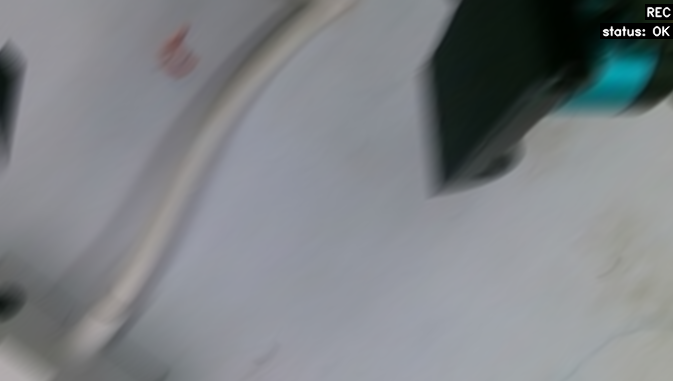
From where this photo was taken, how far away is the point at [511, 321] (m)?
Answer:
0.180 m
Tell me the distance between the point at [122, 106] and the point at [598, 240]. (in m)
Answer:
0.143 m
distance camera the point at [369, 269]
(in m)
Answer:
0.173 m
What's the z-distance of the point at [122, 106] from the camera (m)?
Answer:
0.155 m
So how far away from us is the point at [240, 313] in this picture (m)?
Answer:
0.172 m
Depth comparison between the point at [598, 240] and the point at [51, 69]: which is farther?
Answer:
the point at [598, 240]
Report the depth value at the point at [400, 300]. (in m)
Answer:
0.176 m
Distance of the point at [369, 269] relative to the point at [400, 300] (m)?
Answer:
0.014 m
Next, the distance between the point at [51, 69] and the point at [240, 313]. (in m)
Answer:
0.090 m
